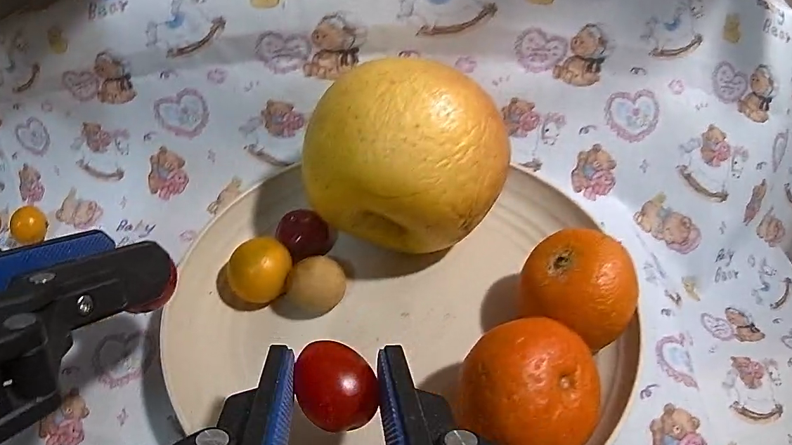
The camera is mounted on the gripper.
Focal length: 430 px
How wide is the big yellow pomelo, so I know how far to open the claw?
about 83 mm
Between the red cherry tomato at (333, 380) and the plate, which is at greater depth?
the plate
